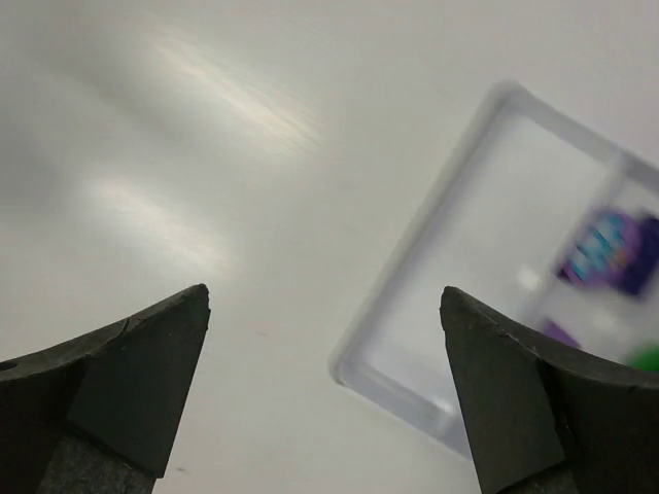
1. Compute the distance from the fingertips to the white tray at (492,234). Roughly is fine.
234 millimetres
